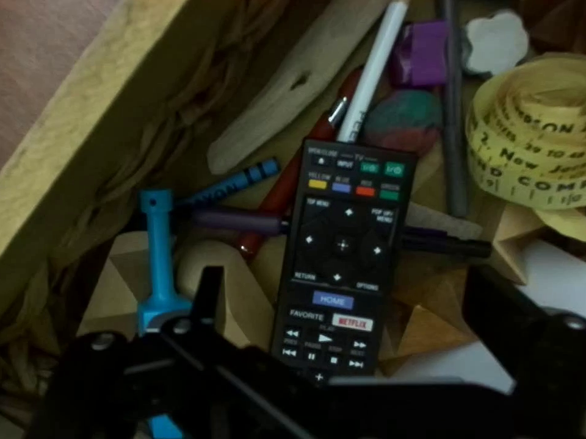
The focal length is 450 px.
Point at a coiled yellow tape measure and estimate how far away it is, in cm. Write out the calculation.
Position in the image: (550, 137)
Edge pixels: (558, 53), (558, 230)
Size in the image = 230 - 53 = 177 px
True size ≈ 7.1 cm
Depth = focal length · true size / size in the image = 450 · 7.1 / 177 = 18.1 cm
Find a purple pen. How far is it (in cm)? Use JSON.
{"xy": [242, 221], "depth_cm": 20.5}
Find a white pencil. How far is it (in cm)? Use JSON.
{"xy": [373, 70], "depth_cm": 19.2}
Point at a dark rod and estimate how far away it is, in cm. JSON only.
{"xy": [453, 122], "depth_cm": 19.9}
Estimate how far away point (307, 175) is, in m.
0.18
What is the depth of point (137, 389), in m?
0.11
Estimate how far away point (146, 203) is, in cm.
19.4
